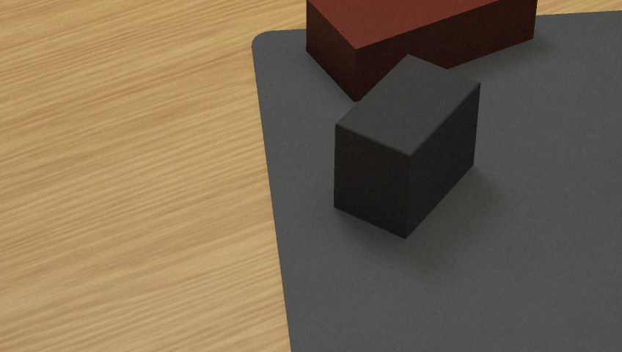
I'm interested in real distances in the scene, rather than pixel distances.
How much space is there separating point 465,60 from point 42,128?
0.871 feet

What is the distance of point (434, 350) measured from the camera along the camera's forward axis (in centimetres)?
90.7

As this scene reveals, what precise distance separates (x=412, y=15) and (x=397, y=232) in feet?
0.521

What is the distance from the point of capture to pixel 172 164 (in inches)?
40.17

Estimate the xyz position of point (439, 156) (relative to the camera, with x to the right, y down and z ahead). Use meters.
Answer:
(0.071, -0.011, 0.965)

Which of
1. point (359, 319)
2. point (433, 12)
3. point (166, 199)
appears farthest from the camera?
point (433, 12)

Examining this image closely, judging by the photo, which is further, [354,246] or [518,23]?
[518,23]

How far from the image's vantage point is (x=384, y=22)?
105.4 centimetres

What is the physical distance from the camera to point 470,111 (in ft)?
3.213

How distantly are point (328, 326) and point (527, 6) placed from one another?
282mm

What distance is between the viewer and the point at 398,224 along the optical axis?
0.965 metres

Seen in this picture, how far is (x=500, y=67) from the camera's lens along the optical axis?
3.569 ft

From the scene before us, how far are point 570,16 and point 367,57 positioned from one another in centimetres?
16.2

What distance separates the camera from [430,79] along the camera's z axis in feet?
3.206

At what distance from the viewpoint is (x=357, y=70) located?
1.046 meters

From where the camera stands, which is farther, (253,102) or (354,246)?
(253,102)

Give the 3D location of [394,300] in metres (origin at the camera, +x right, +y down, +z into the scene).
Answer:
(0.045, 0.067, 0.934)
